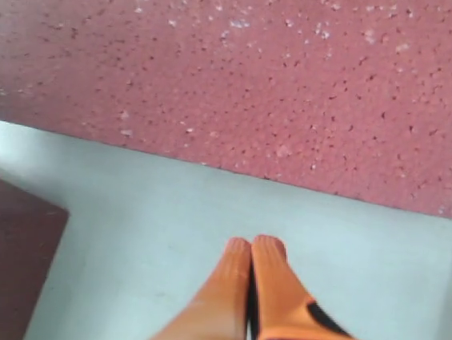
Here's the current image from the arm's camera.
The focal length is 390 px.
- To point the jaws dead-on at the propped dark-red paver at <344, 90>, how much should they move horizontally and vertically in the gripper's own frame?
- right by 38 millimetres, up by 43 millimetres
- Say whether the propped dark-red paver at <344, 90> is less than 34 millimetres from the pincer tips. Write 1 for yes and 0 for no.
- 0
